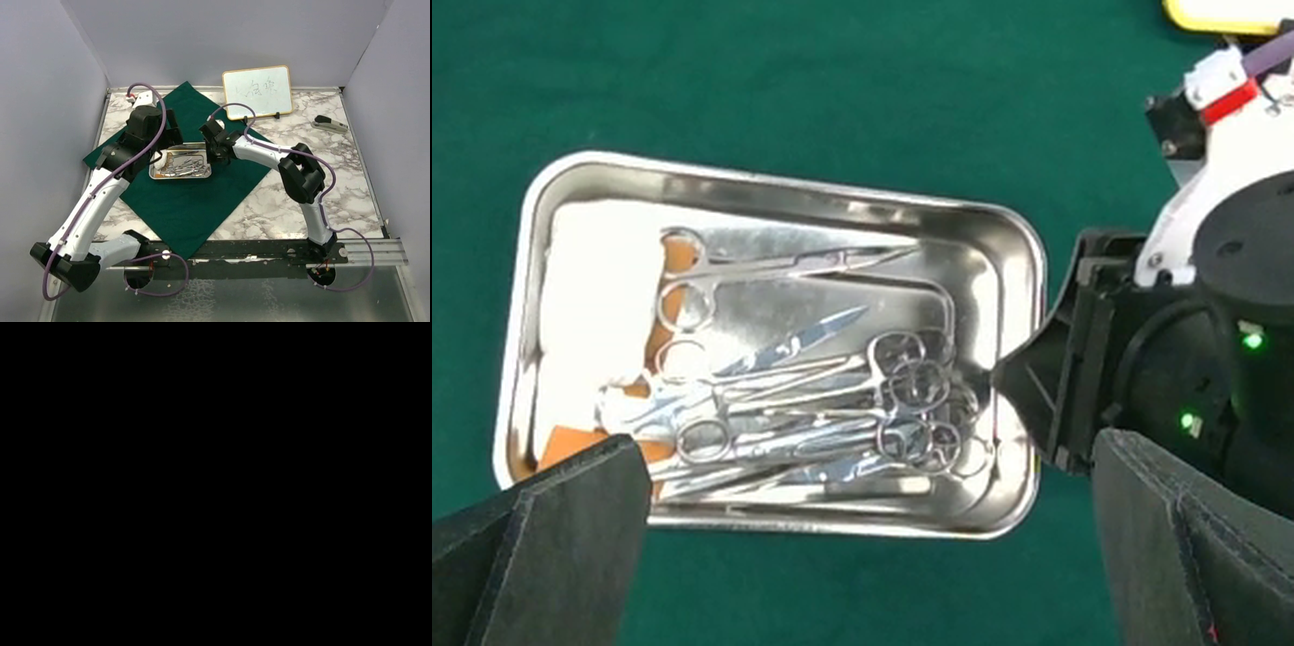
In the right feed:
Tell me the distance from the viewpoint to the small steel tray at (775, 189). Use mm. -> 424 millimeters
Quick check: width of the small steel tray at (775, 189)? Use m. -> 0.229 meters
